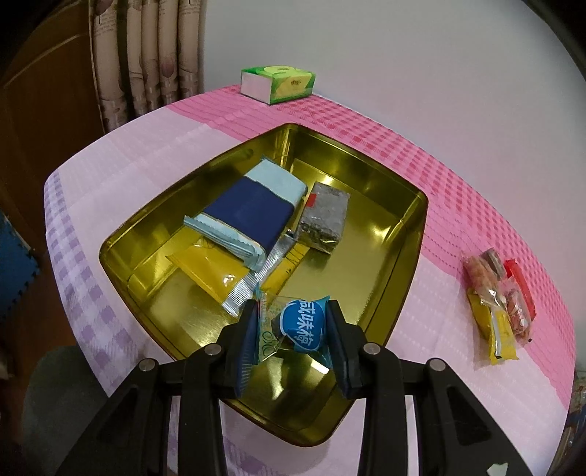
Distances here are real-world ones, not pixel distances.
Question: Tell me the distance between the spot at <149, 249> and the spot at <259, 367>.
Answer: 122 mm

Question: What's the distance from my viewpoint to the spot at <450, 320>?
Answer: 177 mm

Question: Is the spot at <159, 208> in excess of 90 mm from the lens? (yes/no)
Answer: yes

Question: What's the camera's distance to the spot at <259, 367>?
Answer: 137 mm

